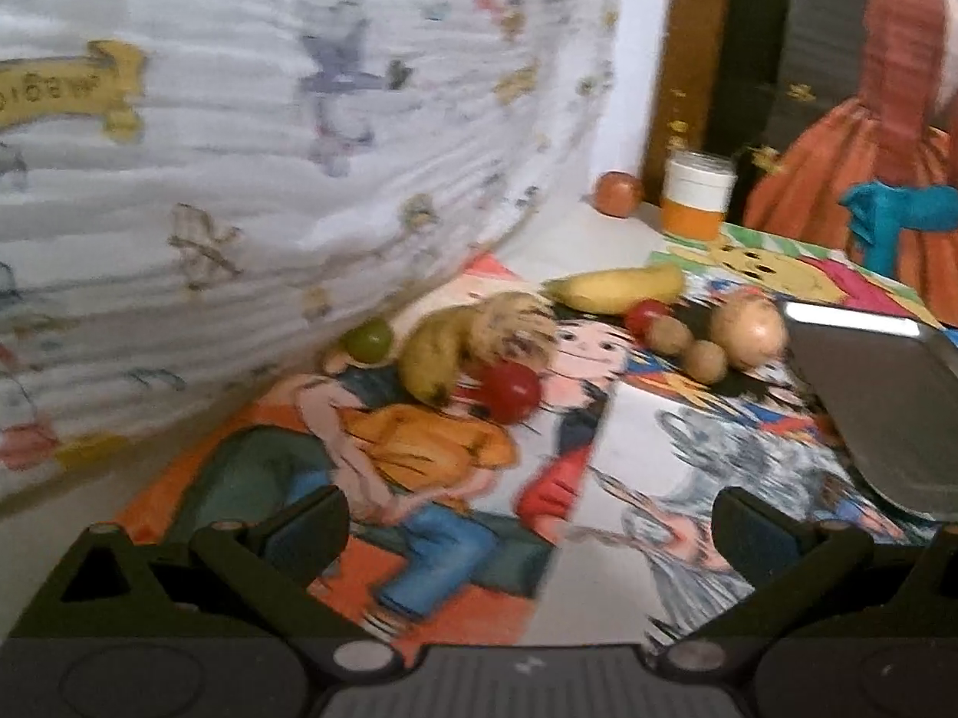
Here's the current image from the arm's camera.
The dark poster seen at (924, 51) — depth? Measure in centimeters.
69.3 centimeters.

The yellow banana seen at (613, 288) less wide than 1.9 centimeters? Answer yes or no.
No.

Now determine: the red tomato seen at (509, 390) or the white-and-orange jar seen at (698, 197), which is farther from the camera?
The white-and-orange jar.

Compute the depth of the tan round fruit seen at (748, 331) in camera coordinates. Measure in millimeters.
356 millimeters.

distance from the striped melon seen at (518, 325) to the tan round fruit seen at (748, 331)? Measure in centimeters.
16.2 centimeters.

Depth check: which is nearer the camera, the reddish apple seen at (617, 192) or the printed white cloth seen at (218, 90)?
The printed white cloth.

